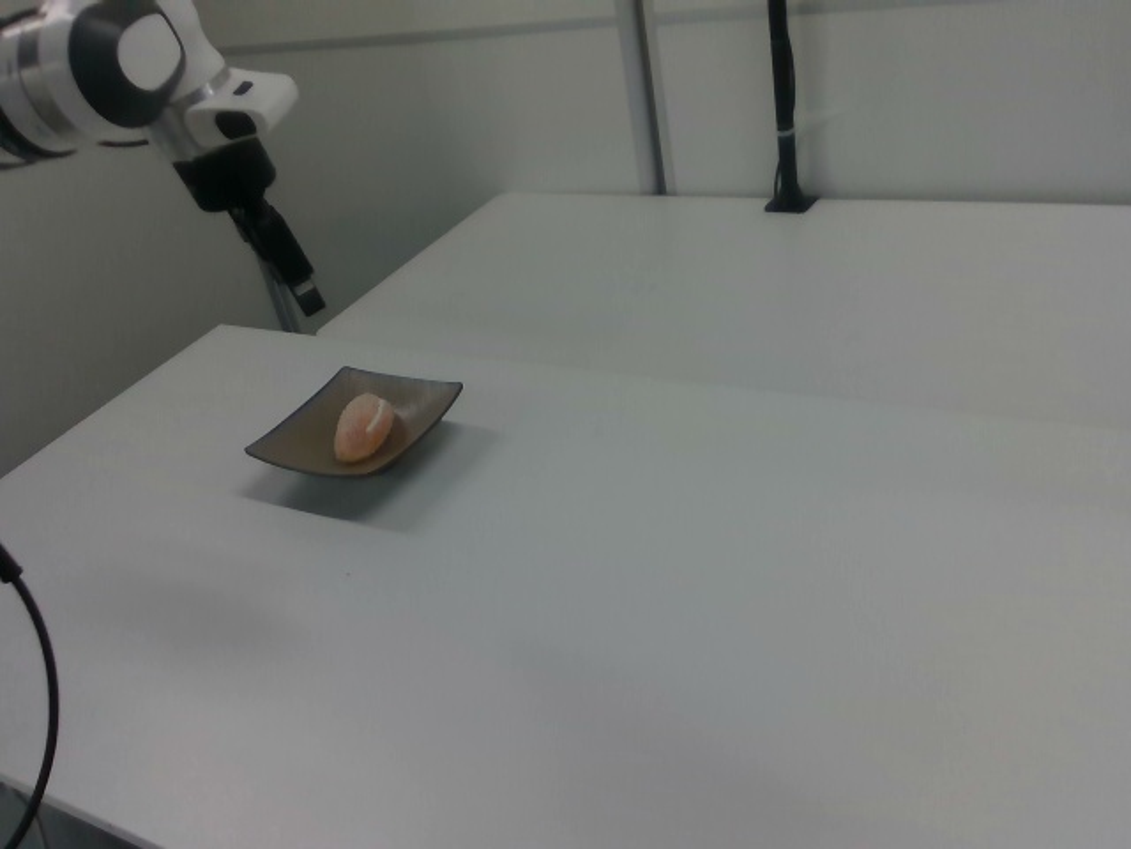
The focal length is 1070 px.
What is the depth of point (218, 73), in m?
0.88
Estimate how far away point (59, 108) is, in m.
0.76
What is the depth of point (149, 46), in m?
0.79
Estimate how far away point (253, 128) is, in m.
0.87
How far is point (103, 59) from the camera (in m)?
0.75
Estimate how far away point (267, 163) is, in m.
0.94
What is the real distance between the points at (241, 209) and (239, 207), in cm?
0.2
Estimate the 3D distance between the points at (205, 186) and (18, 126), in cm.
16.2
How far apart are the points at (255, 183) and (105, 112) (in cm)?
17.1
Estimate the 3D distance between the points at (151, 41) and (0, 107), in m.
0.12
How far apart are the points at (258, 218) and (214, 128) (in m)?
0.09
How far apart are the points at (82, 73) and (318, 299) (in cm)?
28.8
